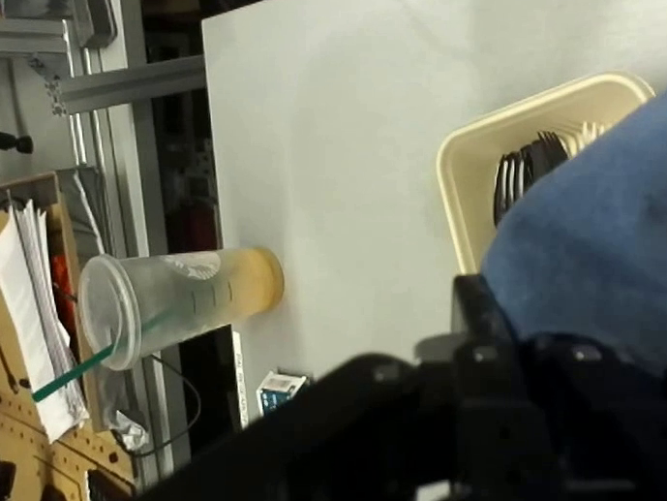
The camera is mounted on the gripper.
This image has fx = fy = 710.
Query: Check whether the shirt at (666, 221) lies at a greater depth than the table at (327, 124).
Result: no
Query: How far is it from the shirt at (666, 221) over to the table at (327, 124), in cm? Reply in plain English.
Result: About 50.2 cm, straight-line.
Query: distance camera the spot at pixel (294, 379)
In cm, please. Reply in plain English.
Result: It's about 72.7 cm away.
Query: Which object lies further away from the lens, the spot at pixel (536, 111) or the spot at pixel (585, 328)? Reply in plain English.
Result: The farther one is the spot at pixel (536, 111).
Query: need distance the spot at pixel (18, 259) to the spot at pixel (602, 48)
In cm, please. Reply in plain English.
Result: Close to 95.3 cm.
Query: Estimate the distance between the camera and the spot at pixel (602, 48). In cm, please. Reply in plain English.
Result: Close to 42.9 cm.
Query: I need to know: is the spot at pixel (35, 337) over 160 cm from the camera?
Result: no
